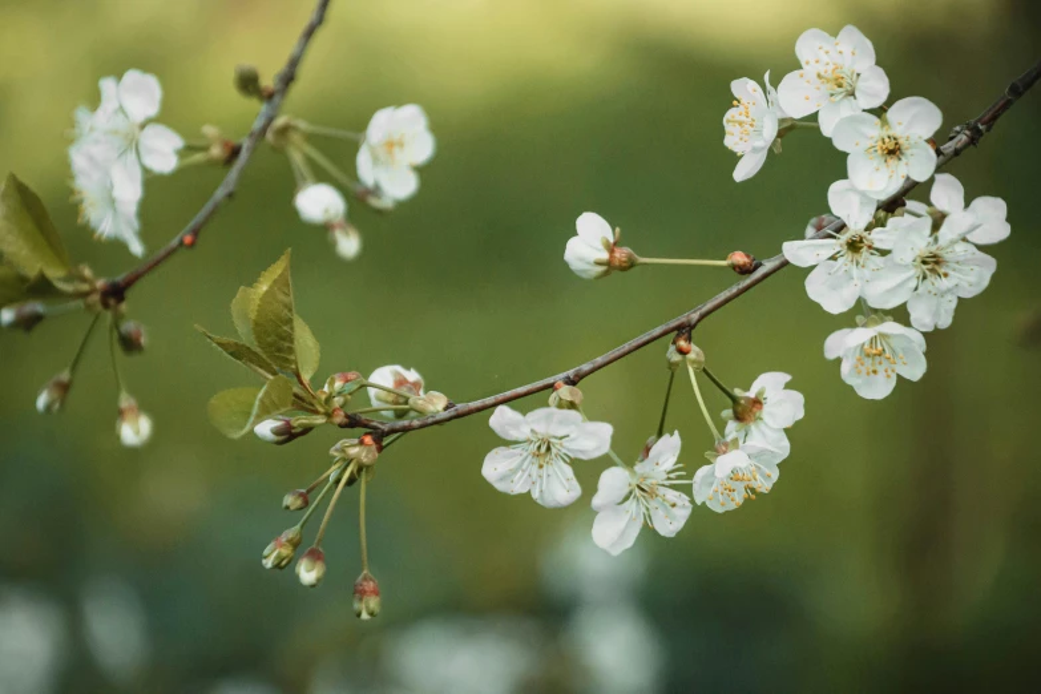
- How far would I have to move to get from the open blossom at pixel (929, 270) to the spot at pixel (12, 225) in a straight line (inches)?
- 8.0 inches
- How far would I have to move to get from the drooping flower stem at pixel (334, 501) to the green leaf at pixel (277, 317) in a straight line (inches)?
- 1.6 inches
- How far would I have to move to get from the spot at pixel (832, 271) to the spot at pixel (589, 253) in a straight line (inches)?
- 2.0 inches
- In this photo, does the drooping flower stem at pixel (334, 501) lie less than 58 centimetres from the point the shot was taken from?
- Yes
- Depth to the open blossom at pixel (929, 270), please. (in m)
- 0.281 metres
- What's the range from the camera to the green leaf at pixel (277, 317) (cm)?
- 25.9 centimetres
